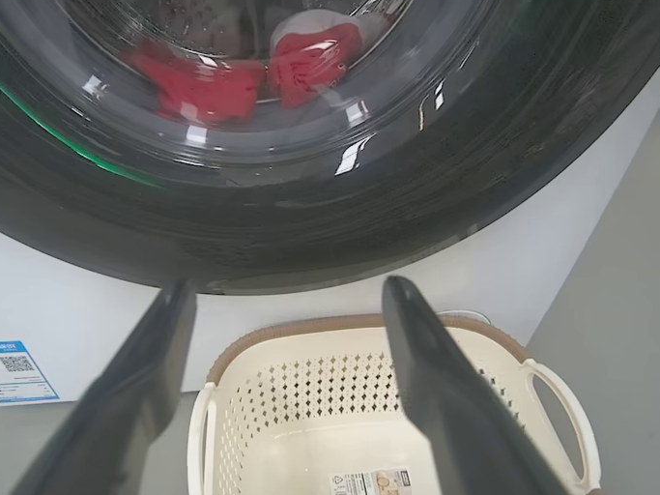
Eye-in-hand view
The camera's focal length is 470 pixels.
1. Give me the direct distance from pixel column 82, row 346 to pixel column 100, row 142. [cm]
24.1
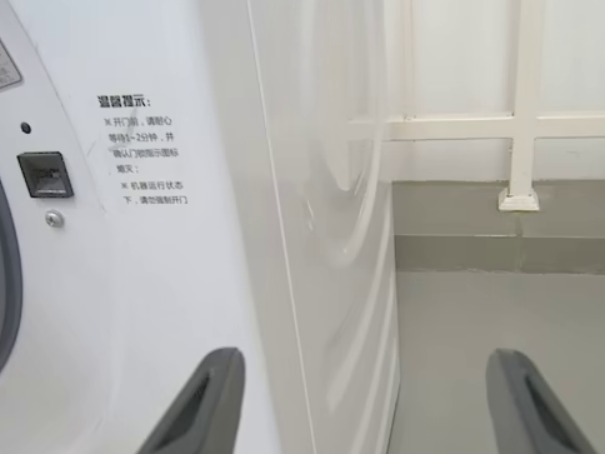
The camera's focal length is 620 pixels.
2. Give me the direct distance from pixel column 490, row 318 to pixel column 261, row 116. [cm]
81.6
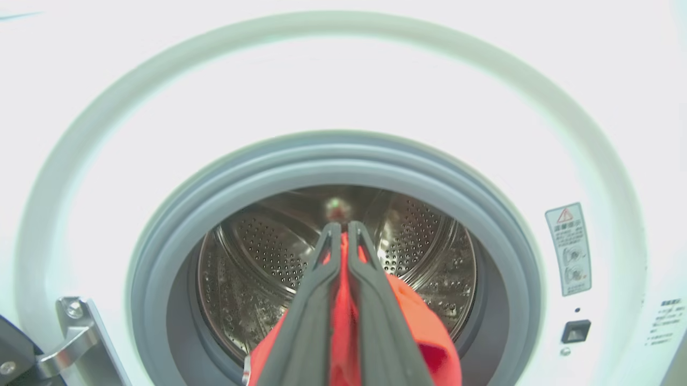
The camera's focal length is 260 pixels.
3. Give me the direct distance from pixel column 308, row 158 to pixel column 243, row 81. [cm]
6.0
